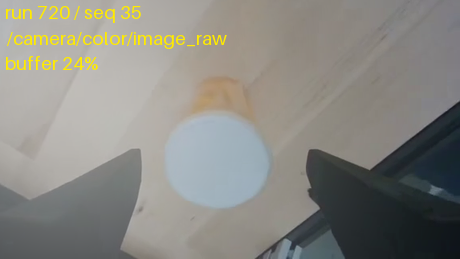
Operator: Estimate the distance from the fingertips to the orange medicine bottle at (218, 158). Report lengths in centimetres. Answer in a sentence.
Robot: Measured from the fingertips, the orange medicine bottle at (218, 158) is 0.7 cm away.
